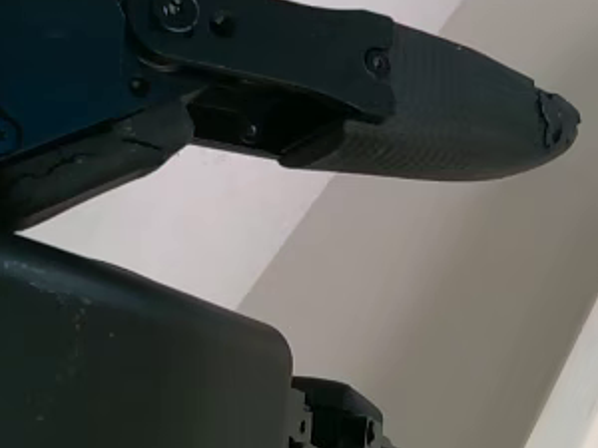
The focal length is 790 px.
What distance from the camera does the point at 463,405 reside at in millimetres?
915

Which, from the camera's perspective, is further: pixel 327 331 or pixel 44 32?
pixel 327 331

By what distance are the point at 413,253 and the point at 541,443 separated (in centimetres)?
36.6

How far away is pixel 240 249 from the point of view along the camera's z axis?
2.088ft

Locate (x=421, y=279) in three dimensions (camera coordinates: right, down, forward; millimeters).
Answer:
(148, 66, 990)

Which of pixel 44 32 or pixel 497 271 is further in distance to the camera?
pixel 497 271

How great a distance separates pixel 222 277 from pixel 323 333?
36.0 centimetres

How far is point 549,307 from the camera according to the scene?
3.135 feet

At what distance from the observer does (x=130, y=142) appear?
0.084m

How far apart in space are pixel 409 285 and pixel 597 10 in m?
0.503

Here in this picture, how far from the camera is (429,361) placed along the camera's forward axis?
3.091ft

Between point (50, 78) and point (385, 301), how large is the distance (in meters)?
0.918

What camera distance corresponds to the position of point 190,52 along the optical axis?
8.4cm

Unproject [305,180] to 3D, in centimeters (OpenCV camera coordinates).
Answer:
(0.5, -3.9, 69.0)

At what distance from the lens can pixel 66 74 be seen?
7.9 cm

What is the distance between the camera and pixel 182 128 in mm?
87

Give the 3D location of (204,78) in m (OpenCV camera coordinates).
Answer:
(-0.011, -0.016, 0.087)

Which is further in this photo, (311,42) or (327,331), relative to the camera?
(327,331)

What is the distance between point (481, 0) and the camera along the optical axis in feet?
3.848

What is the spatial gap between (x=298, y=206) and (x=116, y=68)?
61.8 cm
